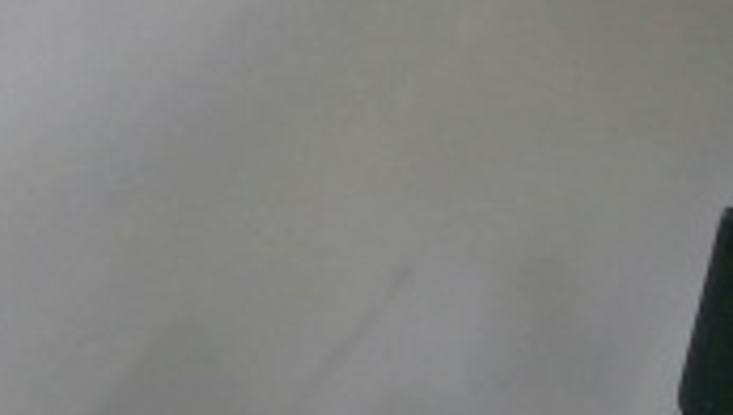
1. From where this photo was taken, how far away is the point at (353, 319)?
13.7 centimetres.
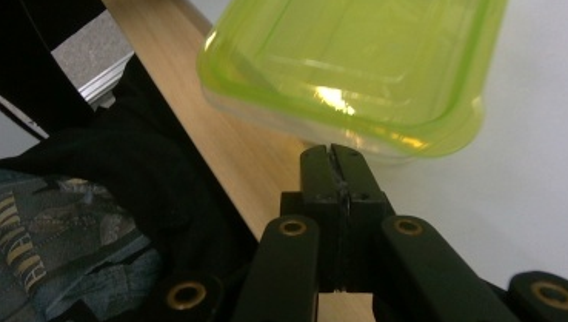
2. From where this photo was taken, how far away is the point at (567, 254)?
12.4 centimetres.
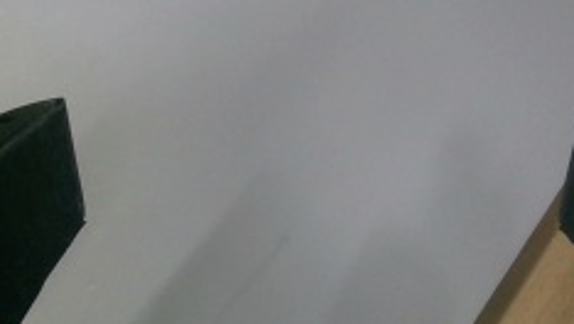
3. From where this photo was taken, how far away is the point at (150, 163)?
14.4 centimetres.
